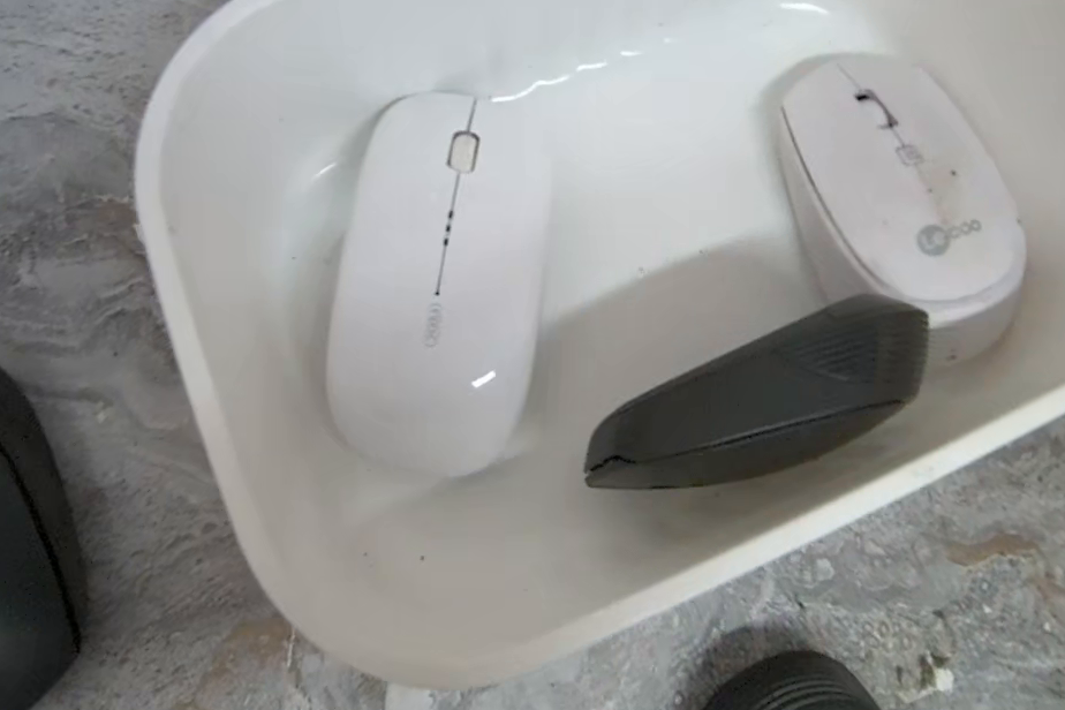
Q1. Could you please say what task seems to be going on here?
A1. It looks like items such as computer mice are being put into or taken out of a tray.

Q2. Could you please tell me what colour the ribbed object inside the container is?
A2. Dark grey

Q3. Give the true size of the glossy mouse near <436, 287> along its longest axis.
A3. 11 cm

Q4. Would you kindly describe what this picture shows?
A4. A white tray on a grey, stone-patterned surface holds two white computer mice and a dark grey object with a ribbed end, with other dark objects partly in view at the photo's edges.

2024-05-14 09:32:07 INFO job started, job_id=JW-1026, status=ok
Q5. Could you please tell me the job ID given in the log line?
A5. JW-1026

